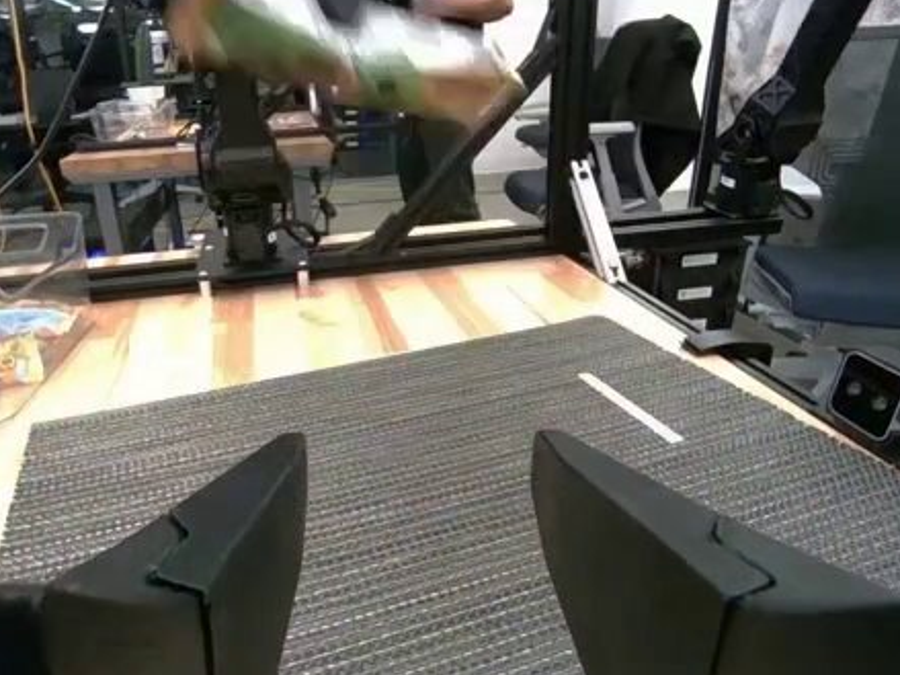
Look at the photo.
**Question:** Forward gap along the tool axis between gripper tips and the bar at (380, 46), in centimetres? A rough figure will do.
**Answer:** about 16 cm

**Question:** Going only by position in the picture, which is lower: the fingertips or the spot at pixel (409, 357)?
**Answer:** the fingertips

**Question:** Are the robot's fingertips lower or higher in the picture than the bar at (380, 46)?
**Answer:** lower

